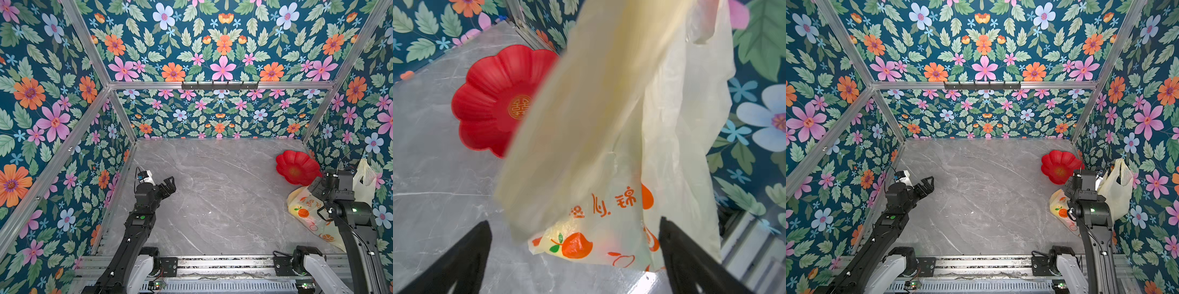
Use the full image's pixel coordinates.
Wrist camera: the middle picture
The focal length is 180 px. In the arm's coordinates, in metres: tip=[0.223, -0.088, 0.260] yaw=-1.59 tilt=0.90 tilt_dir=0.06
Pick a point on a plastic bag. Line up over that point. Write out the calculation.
Plastic bag: at (597, 223)
Where the gripper would land: (583, 222)
Gap right in the picture ≈ 0.019 m
Gap up in the picture ≈ -0.002 m
Picture right, in the arm's axes = (cos(yaw), sin(yaw)) = (cos(-1.59), sin(-1.59)) = (-0.019, -1.000)
Picture up, in the arm's axes = (-sin(yaw), cos(yaw)) = (1.000, -0.019)
Move = gap right × picture right + gap up × picture up = 0.019 × (-0.019, -1.000) + (-0.002) × (1.000, -0.019) = (-0.002, -0.019) m
Target = tip + move = (0.223, -0.088) + (-0.002, -0.019) = (0.221, -0.107) m
Length of the move = √((-0.002)² + (-0.019)²) = 0.019 m
Lined up before moving (within 0.02 m)? 0.019 < 0.02, so yes
